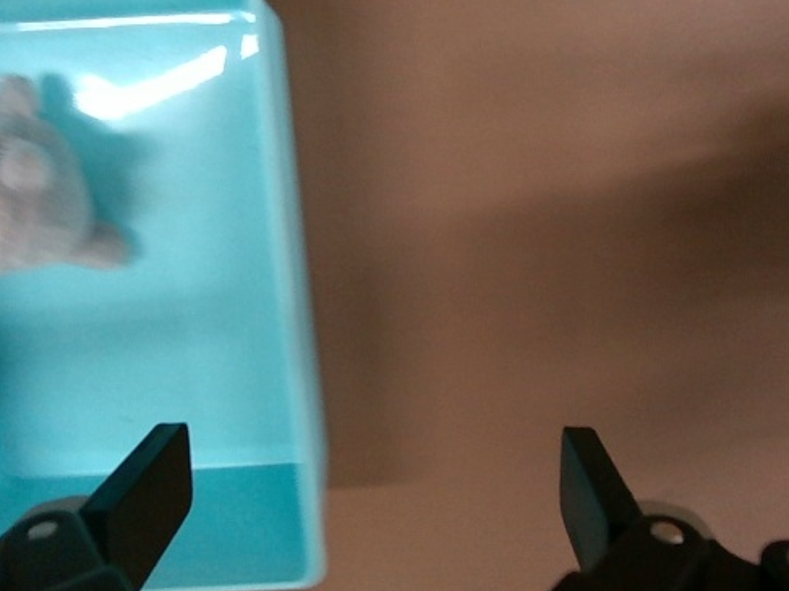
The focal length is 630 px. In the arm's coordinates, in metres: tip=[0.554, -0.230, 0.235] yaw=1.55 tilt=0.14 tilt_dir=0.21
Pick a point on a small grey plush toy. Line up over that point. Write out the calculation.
Small grey plush toy: pixel (0, 204)
Where the gripper would land: (386, 238)
Error right in the picture: about -0.190 m
Error up in the picture: about 0.043 m
Picture right, in the arm's axes = (cos(yaw), sin(yaw)) = (cos(1.55), sin(1.55)) = (0.021, 1.000)
Picture up, in the arm's axes = (-sin(yaw), cos(yaw)) = (-1.000, 0.021)
Move = error right * picture right + error up * picture up = -0.190 * (0.021, 1.000) + 0.043 * (-1.000, 0.021) = (-0.047, -0.189) m
New position = tip + move = (0.554, -0.230) + (-0.047, -0.189) = (0.507, -0.419) m
Distance to move = sqrt((-0.047)^2 + (-0.189)^2) = 0.195 m
Lined up already (within 0.02 m)? 0.195 >= 0.02, so no
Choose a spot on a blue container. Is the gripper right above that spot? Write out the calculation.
Blue container: pixel (33, 374)
Where the gripper would land: (386, 238)
Error right in the picture: about -0.238 m
Error up in the picture: about -0.087 m
Picture right, in the arm's axes = (cos(yaw), sin(yaw)) = (cos(1.55), sin(1.55)) = (0.021, 1.000)
Picture up, in the arm's axes = (-sin(yaw), cos(yaw)) = (-1.000, 0.021)
Move = error right * picture right + error up * picture up = -0.238 * (0.021, 1.000) + (-0.087) * (-1.000, 0.021) = (0.082, -0.240) m
New position = tip + move = (0.554, -0.230) + (0.082, -0.240) = (0.636, -0.470) m
Distance to move = sqrt(0.082^2 + (-0.240)^2) = 0.254 m
Lined up (within 0.02 m)? 0.254 >= 0.02, so no
